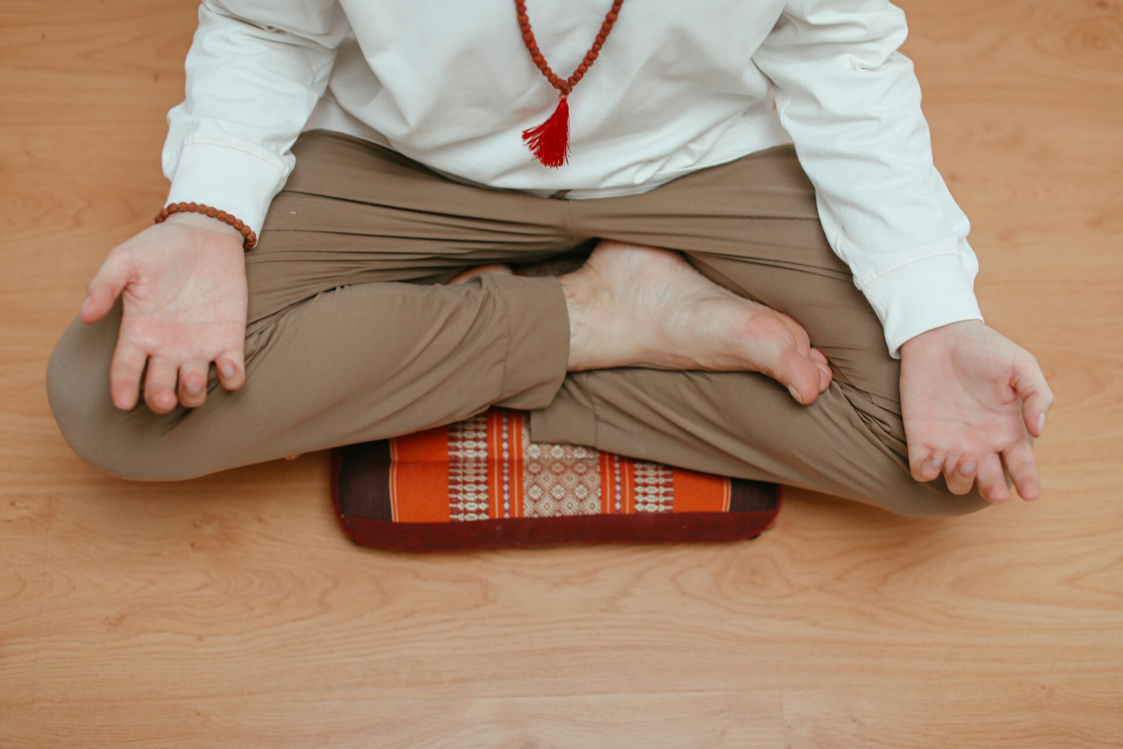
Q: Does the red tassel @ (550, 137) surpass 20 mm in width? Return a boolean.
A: true
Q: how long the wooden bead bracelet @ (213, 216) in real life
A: 65 mm
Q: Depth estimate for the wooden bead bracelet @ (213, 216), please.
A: 756 mm
